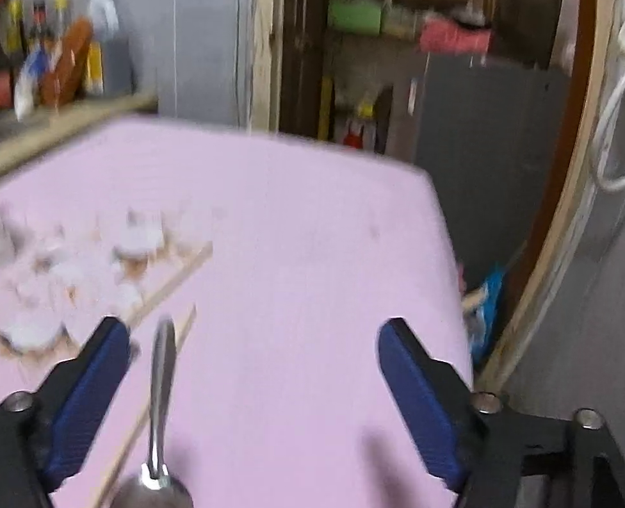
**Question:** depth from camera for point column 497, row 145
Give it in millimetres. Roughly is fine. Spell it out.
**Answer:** one thousand forty-one millimetres

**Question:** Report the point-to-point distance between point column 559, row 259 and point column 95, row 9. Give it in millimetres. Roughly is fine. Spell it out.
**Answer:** one thousand one hundred forty millimetres

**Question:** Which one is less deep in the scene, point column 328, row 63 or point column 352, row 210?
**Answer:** point column 352, row 210

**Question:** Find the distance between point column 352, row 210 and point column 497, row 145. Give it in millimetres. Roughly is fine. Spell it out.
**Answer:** eight hundred eighty-two millimetres

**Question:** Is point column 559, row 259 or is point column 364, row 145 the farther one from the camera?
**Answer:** point column 364, row 145

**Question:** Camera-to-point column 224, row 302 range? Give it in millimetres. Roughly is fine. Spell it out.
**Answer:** two hundred fifty millimetres

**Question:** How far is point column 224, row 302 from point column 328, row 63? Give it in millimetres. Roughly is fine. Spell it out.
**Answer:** one thousand eight hundred sixty millimetres

